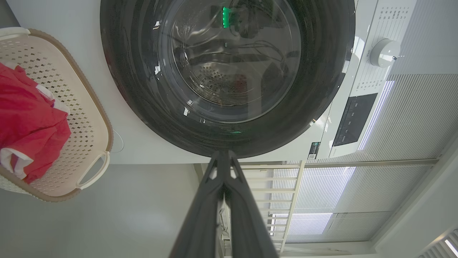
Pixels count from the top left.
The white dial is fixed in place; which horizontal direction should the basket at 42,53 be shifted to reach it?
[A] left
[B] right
[B] right
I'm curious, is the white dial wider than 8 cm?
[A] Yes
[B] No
[B] No
